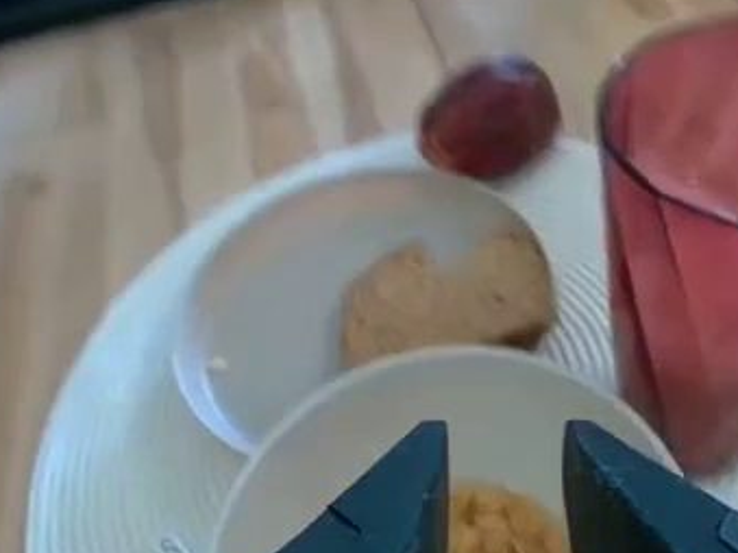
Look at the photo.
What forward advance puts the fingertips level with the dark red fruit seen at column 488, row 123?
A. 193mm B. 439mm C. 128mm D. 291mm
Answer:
D
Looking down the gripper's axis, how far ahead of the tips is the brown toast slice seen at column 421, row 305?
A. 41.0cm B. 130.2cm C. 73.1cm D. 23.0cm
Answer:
D
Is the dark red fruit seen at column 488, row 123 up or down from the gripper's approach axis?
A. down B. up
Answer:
B
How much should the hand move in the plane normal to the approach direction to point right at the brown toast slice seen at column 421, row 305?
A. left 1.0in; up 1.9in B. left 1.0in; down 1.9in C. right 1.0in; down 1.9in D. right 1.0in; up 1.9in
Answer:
B
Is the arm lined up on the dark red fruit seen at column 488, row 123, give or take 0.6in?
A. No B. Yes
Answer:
A
